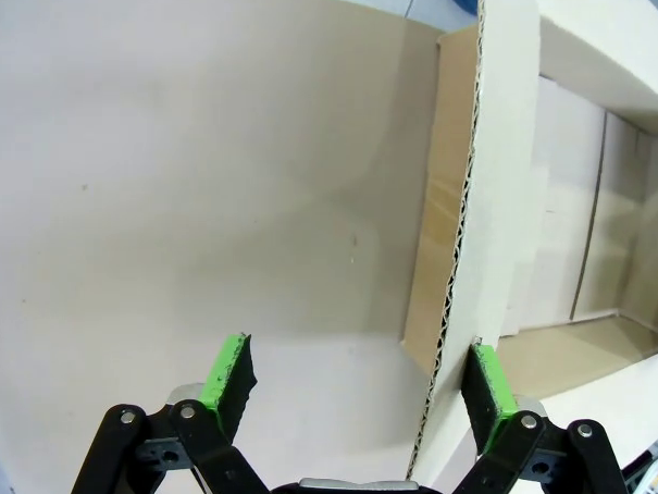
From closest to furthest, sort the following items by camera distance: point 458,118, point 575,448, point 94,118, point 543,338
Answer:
point 575,448
point 94,118
point 458,118
point 543,338

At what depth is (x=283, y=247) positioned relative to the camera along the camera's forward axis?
27.3 cm

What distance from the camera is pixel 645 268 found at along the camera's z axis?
388 millimetres

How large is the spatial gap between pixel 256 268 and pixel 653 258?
0.470 meters

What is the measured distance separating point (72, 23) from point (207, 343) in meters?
0.247

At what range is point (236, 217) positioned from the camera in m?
0.259

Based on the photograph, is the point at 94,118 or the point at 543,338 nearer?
the point at 94,118

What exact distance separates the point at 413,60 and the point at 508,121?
0.161m

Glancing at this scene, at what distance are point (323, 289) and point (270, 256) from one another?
0.158ft

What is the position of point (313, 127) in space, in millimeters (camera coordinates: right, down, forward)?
(-10, -81, 259)

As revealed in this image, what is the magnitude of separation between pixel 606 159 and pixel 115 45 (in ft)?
1.518

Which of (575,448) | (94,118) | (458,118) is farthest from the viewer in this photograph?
(458,118)

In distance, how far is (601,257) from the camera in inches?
14.94

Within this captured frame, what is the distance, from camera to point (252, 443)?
30.7cm

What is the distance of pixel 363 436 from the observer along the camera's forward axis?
0.341m

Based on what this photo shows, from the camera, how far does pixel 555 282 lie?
36.0 centimetres

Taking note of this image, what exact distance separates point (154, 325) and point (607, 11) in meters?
0.388

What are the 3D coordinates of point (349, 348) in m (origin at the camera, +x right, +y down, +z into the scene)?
(0.017, 0.082, 0.310)

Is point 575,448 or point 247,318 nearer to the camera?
point 575,448

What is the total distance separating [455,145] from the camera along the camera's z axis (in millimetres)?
265

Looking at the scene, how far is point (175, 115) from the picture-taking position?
23.0 cm

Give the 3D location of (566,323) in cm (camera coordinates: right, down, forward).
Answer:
(26.6, 8.5, 38.2)

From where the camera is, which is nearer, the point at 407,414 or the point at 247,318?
the point at 247,318
